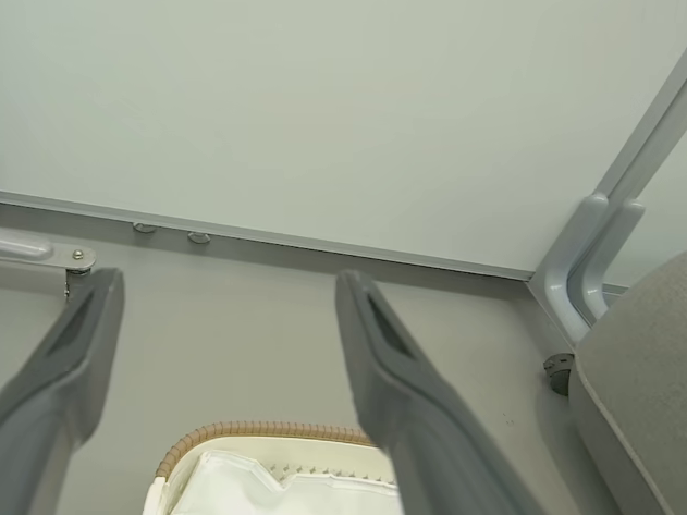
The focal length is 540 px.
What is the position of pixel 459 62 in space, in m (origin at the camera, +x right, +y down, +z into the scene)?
(0.147, -0.254, 0.734)

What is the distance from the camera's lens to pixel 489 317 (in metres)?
0.98

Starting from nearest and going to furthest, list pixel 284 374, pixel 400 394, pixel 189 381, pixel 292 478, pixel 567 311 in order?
pixel 400 394 < pixel 292 478 < pixel 189 381 < pixel 284 374 < pixel 567 311

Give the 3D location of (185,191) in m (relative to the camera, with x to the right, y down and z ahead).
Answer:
(-0.231, -0.102, 0.765)

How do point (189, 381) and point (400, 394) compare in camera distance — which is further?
point (189, 381)

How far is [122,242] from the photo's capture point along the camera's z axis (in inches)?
32.45

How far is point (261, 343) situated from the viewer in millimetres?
755

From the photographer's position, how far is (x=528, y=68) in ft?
2.49

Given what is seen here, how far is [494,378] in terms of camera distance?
865 millimetres

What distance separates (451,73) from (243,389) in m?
0.49

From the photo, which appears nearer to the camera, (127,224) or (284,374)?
(284,374)

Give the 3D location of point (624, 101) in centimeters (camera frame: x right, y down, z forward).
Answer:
(37.8, -21.5, 82.3)

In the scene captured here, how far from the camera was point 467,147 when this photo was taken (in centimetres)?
81.5

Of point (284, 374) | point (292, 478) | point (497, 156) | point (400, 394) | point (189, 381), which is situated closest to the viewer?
point (400, 394)

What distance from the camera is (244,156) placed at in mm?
749

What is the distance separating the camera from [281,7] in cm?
63.8

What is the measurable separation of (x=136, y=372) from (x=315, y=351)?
0.851ft

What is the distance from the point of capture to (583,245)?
0.95 metres

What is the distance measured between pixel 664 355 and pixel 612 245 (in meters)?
0.37

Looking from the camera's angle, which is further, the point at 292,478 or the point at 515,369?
the point at 515,369

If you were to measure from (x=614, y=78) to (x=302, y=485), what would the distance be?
670 millimetres

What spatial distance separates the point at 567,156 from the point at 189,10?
57.8 cm

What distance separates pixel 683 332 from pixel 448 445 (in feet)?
2.15
